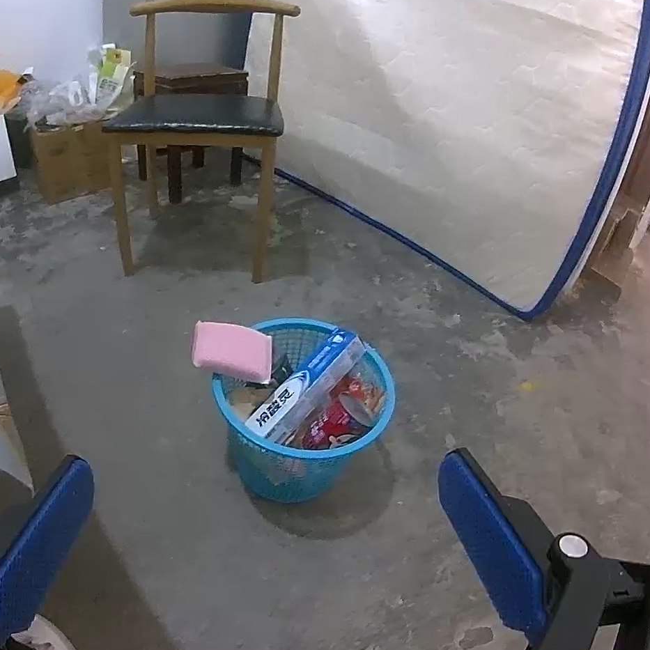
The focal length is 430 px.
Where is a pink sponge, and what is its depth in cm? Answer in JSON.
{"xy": [231, 350], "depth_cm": 57.8}
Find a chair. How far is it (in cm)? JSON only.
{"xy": [198, 124], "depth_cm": 82.2}
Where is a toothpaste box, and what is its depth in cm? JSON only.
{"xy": [313, 385], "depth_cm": 58.2}
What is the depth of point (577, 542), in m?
0.061
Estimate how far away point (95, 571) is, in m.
0.547
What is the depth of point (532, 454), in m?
0.751
